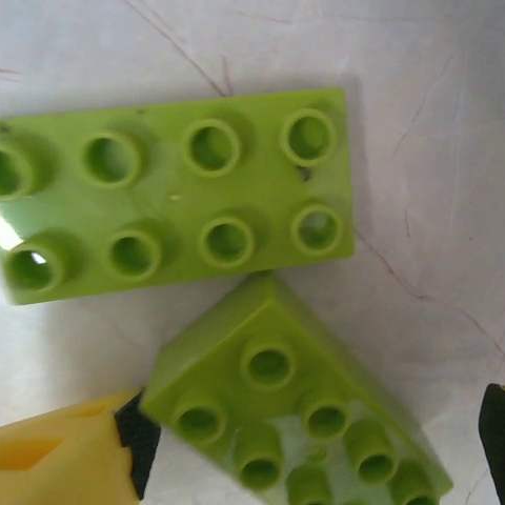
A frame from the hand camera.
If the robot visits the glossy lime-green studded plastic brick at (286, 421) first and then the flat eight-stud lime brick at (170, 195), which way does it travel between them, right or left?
Left.

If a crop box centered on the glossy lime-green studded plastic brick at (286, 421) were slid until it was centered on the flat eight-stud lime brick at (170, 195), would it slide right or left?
Left.

